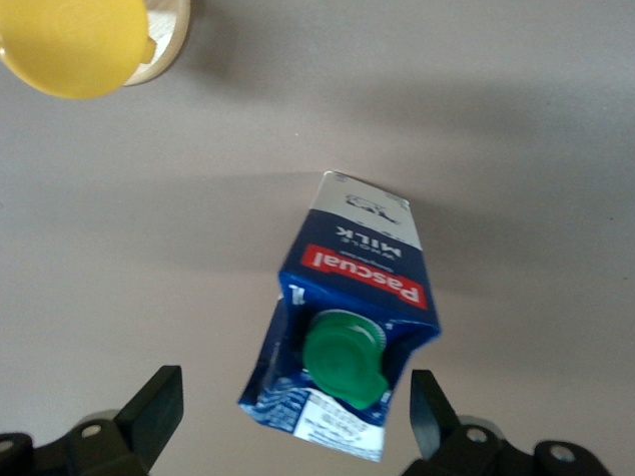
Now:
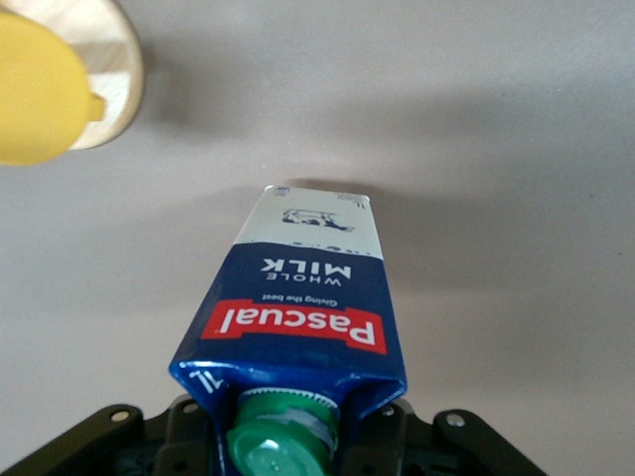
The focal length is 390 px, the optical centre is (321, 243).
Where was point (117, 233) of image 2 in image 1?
[138, 177]
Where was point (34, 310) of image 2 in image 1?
[44, 239]
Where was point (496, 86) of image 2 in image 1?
[543, 94]
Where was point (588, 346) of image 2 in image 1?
[575, 359]
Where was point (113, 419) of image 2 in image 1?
on the gripper
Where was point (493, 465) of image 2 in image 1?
on the gripper
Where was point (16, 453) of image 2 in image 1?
[10, 371]
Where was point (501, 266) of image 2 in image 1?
[509, 270]
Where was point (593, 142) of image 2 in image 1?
[625, 166]
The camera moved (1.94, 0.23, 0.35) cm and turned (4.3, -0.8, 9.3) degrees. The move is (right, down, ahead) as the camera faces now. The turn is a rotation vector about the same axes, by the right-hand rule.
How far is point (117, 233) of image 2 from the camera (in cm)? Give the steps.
In image 1: (138, 177)
Lens distortion: small
With the camera's turn undone = (138, 177) rotated by (-4.3, 0.8, -9.3) degrees = (140, 236)
Parallax in x = 140 − 117 = 23 px
Pixels from centre = 140 − 321 = -181 px
Depth = (focal length × move right − pixels from centre × move ahead) ÷ parallax = (390 × 1.94 − (-181) × 0.35) ÷ 23 = (756.6 − (-63.35)) ÷ 23 = 819.95 ÷ 23 = 35.6 cm
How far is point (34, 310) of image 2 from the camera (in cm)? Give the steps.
In image 1: (44, 239)
Lens distortion: small
With the camera's turn undone = (44, 239) rotated by (-4.3, 0.8, -9.3) degrees = (56, 312)
Parallax in x = 56 − 34 = 22 px
Pixels from centre = 56 − 321 = -265 px
Depth = (focal length × move right − pixels from centre × move ahead) ÷ parallax = (390 × 1.94 − (-265) × 0.35) ÷ 22 = (756.6 − (-92.75)) ÷ 22 = 849.35 ÷ 22 = 38.6 cm
